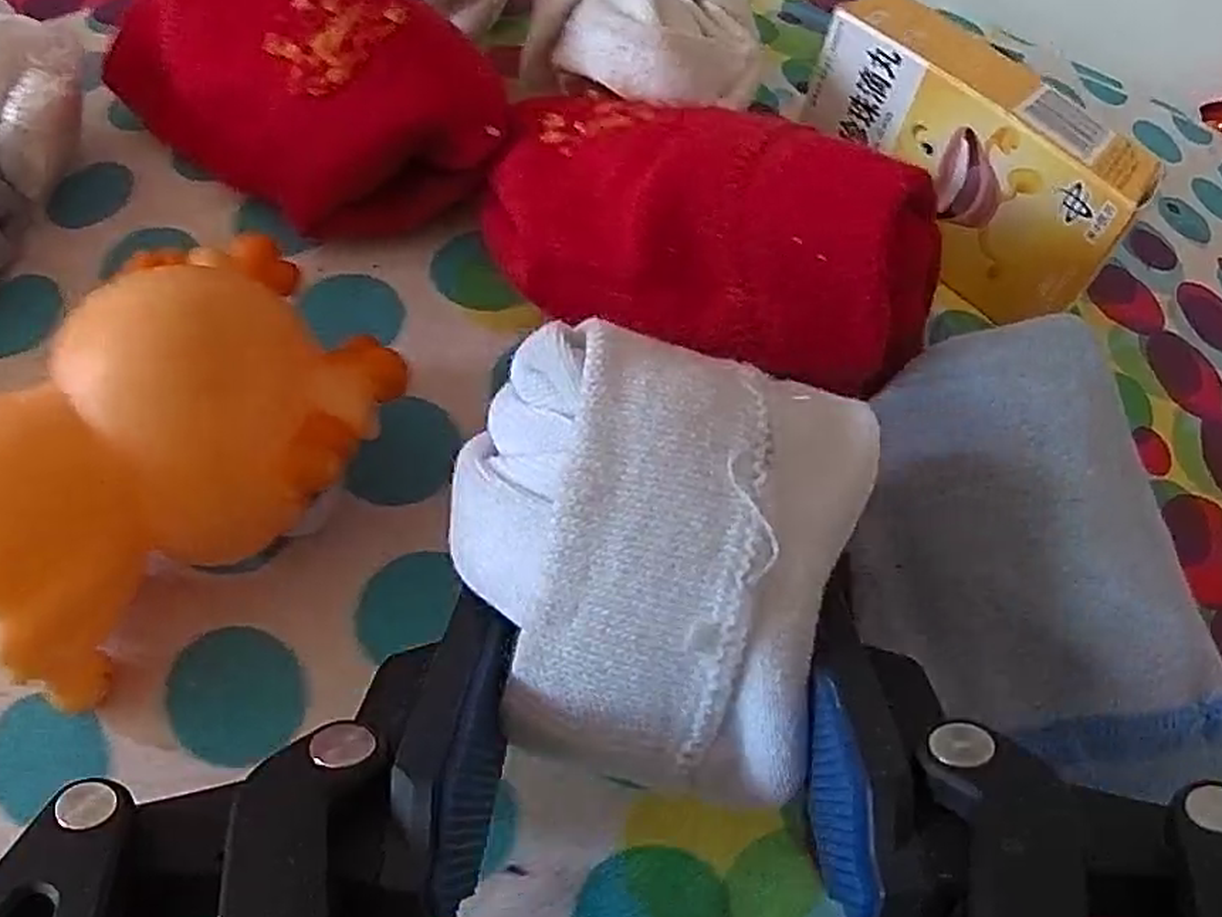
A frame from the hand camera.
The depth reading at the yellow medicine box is 18.1 centimetres.
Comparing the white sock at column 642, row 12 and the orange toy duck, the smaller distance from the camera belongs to the orange toy duck.
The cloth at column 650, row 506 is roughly 4.3 centimetres across.
